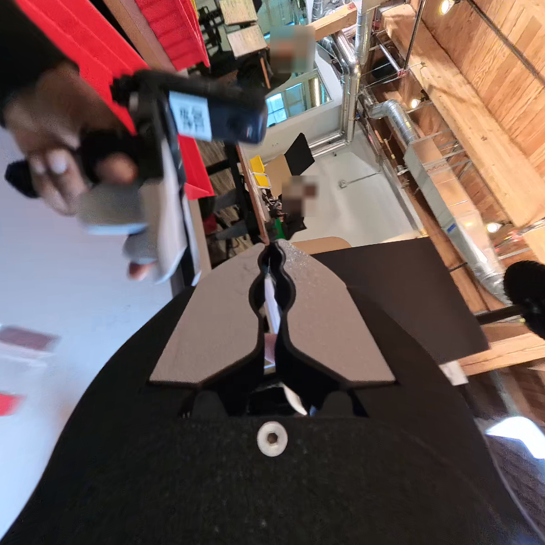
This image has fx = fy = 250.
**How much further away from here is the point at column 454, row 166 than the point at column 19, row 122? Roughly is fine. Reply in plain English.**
Something like 3.44 m.

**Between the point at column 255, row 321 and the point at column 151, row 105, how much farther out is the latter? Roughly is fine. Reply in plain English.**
By about 0.07 m.

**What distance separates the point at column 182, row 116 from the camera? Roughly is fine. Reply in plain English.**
Looks like 0.21 m.

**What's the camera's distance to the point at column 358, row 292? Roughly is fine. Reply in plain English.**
The point at column 358, row 292 sits about 0.09 m away.

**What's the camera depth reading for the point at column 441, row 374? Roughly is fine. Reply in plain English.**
Depth: 0.07 m.

